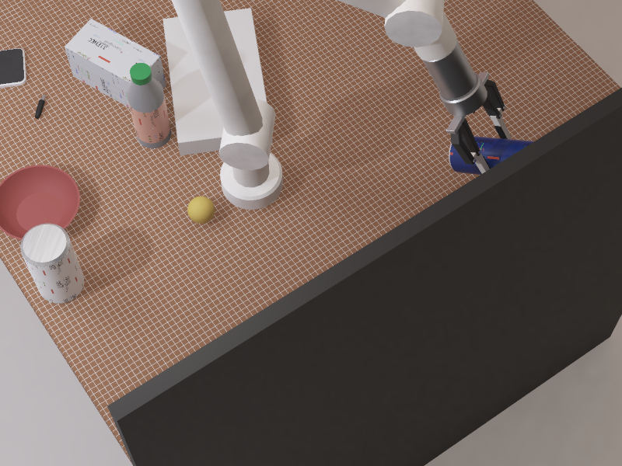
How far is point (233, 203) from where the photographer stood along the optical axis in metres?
1.760

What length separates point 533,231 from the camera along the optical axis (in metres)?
1.576

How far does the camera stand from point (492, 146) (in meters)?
1.629

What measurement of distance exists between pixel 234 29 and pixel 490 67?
409 millimetres

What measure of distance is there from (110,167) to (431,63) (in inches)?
21.82

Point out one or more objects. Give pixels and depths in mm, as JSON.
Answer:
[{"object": "box", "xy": [109, 60], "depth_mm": 1802}, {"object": "ball", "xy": [200, 210], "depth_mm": 1720}]

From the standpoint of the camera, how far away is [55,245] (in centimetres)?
159.6

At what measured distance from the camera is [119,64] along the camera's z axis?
179.8 centimetres

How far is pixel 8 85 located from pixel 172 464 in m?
0.740

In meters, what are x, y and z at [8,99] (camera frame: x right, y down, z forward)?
(-0.470, -0.208, 1.861)

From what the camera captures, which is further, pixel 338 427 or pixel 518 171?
pixel 338 427

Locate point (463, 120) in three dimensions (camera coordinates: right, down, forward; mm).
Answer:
(200, -147, 1564)

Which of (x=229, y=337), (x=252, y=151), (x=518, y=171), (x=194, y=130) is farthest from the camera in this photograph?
(x=194, y=130)

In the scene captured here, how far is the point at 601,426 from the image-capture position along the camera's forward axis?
2.283m

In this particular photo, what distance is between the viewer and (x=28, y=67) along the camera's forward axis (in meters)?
1.892

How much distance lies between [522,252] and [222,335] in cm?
51.6

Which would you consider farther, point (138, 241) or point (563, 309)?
point (563, 309)

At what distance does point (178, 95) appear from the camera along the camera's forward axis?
1.820m
